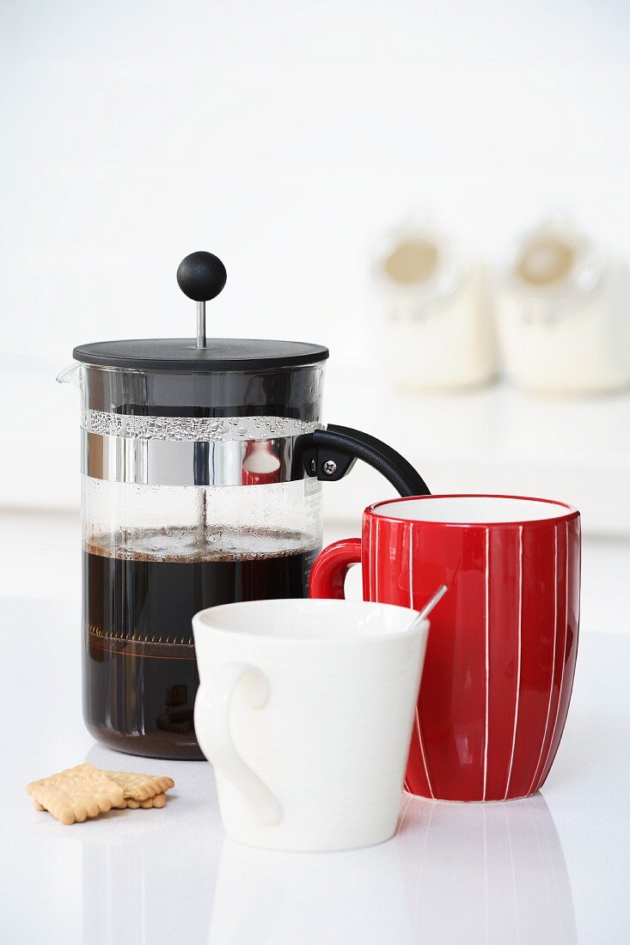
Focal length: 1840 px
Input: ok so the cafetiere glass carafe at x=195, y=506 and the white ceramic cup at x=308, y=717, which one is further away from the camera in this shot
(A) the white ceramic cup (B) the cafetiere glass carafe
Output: B
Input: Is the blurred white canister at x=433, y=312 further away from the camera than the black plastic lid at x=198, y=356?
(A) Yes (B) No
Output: A
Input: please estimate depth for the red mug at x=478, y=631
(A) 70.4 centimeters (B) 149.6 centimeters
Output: A
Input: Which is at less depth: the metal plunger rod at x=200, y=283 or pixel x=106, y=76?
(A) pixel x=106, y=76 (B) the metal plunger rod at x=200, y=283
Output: B
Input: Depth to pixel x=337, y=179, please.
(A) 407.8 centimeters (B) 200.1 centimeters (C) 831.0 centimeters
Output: B
